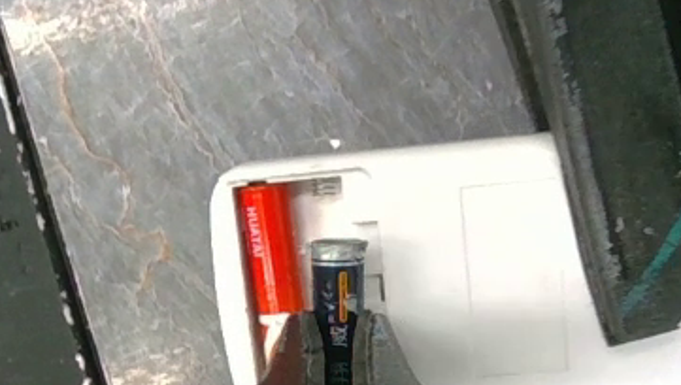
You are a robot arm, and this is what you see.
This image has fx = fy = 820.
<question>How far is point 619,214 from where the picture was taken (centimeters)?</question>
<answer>14.5 cm, roughly.</answer>
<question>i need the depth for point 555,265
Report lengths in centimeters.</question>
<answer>I'd estimate 15.5 cm.</answer>
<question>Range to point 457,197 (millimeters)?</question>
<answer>It's about 155 mm away.</answer>
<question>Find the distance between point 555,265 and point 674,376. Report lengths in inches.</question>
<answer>They're about 1.3 in apart.</answer>
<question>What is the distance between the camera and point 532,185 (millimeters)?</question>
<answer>Looks like 153 mm.</answer>
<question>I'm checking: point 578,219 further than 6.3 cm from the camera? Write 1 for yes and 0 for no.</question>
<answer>1</answer>
